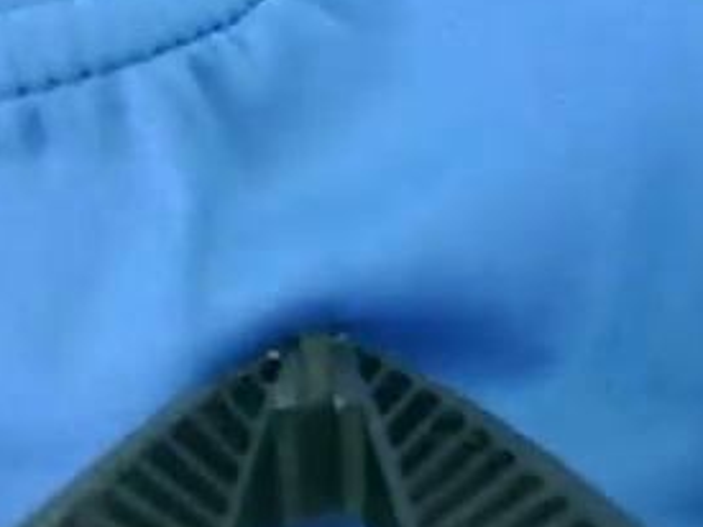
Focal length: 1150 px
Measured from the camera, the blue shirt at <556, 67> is 14.3 cm away.
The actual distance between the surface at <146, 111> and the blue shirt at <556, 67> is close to 5.1 cm.
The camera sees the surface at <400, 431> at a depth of 11.2 cm.
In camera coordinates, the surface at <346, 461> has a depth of 11.9 cm.
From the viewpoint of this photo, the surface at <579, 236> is 13.9 cm away.
